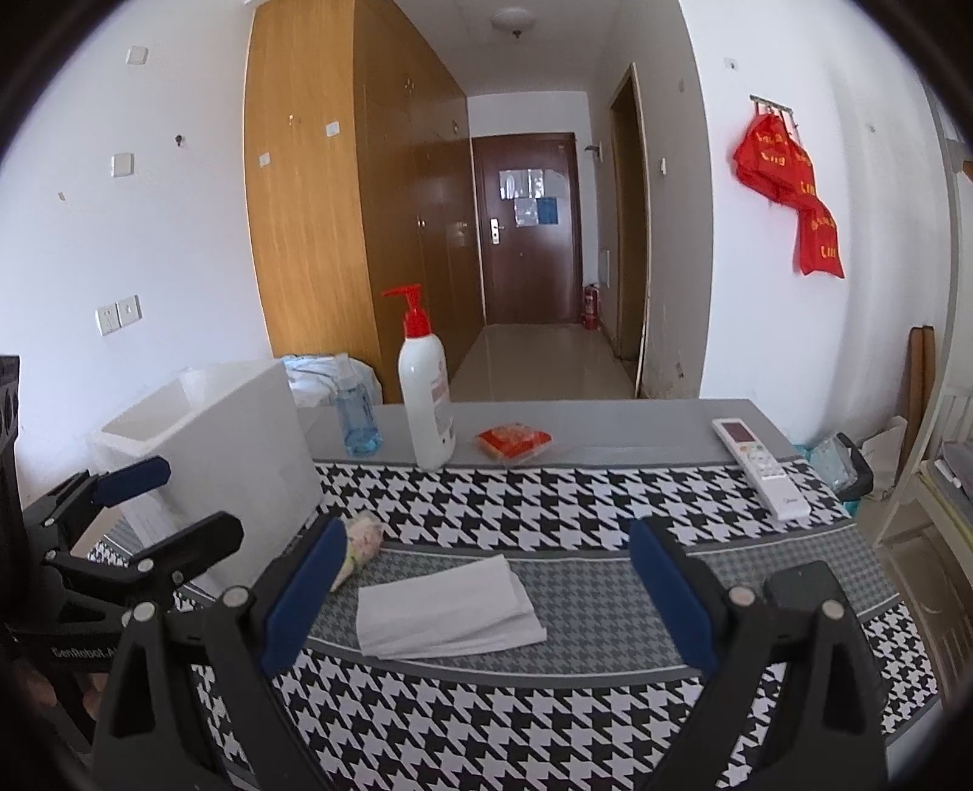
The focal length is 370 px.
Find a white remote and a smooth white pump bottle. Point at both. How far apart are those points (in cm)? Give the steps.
White remote: pixel (772, 482), depth ≈ 29.8 cm
Smooth white pump bottle: pixel (424, 380), depth ≈ 36.6 cm
Offset across the image ≈ 37.1 cm
Depth offset = 36.6 - 29.8 = 6.8 cm
Straight-line distance = √(offset across the image² + depth offset²) = √(37.1² + 6.8²) = 37.7 cm
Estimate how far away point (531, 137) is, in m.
2.906
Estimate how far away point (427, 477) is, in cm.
40.1
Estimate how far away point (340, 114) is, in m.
1.010
